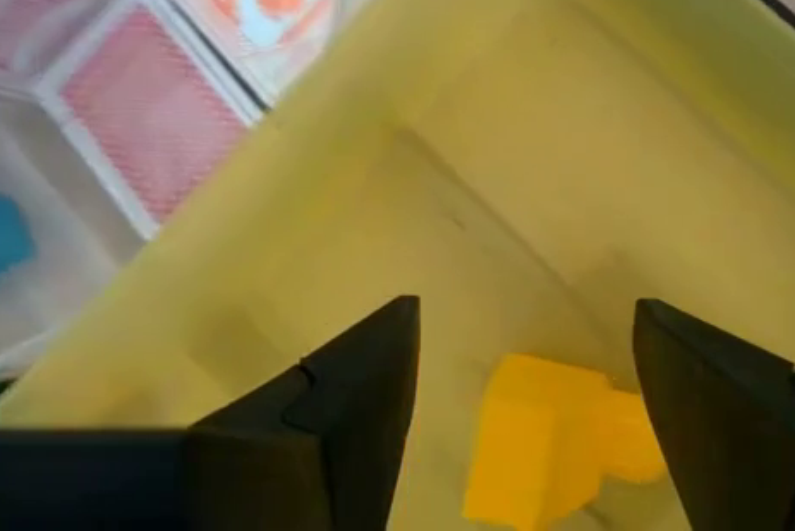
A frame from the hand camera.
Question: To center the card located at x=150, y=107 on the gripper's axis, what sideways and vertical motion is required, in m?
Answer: left by 0.136; up by 0.023

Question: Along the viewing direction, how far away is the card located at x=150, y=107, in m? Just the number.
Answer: 0.213

